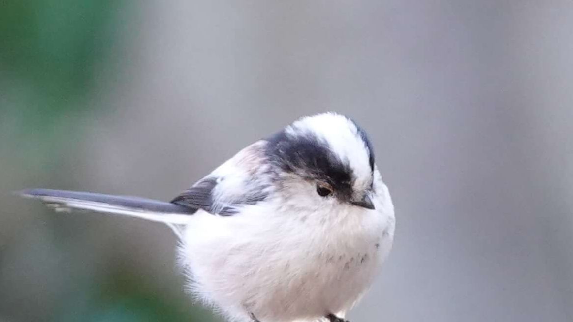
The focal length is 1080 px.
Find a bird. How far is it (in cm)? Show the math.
Pixel: (275, 229)
Edge pixels: (20, 193), (395, 223)
Span in pixels = sqrt((395 - 20)^2 + (223 - 193)^2) = 376 px
Physical span ≈ 10.8 cm
Depth = focal length * physical span / span in pixels = 1080 * 10.8 / 376 = 31.0 cm
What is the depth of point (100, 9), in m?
0.350
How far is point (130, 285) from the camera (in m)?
0.365
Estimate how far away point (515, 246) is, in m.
0.450
